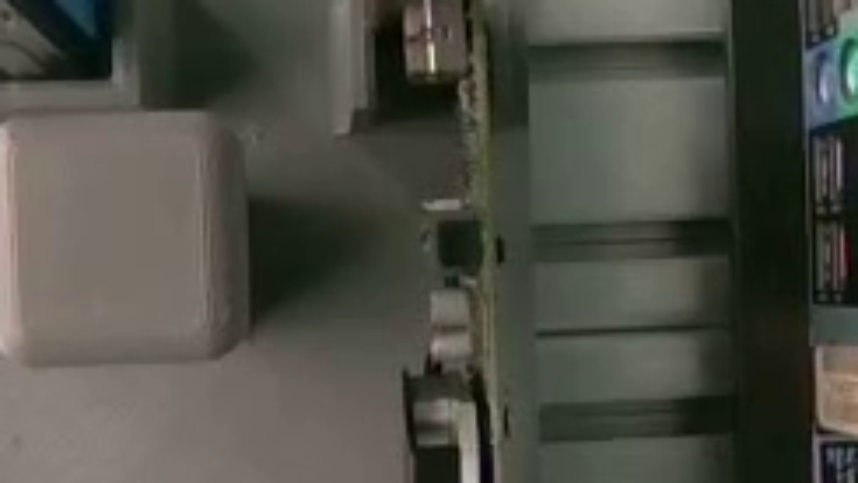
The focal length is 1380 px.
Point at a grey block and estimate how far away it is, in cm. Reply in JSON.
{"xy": [113, 211], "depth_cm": 15.8}
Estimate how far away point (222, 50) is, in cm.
29.8
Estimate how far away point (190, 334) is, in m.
0.159
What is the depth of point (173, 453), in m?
0.300
